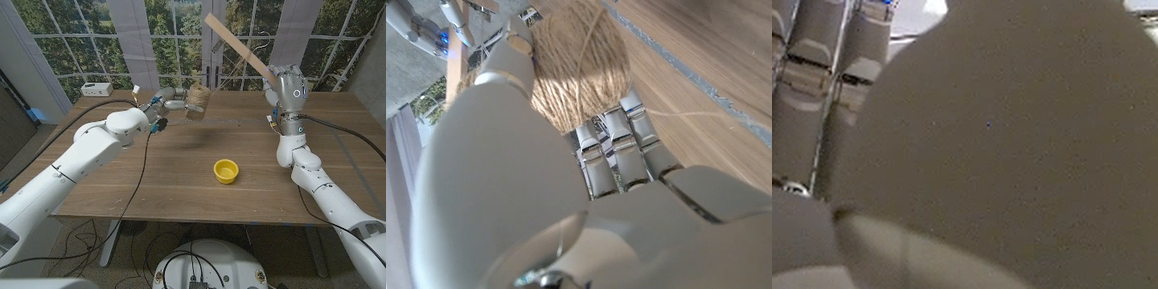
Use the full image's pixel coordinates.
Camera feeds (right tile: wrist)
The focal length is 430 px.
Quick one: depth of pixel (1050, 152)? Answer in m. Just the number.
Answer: 0.056
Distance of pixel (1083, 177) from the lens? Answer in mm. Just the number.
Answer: 55
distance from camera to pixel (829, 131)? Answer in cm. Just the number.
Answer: 11.1
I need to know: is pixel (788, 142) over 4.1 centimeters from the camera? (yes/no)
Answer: Yes
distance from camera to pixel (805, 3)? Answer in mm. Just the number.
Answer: 112
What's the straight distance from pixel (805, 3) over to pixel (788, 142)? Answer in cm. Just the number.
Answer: 3.9
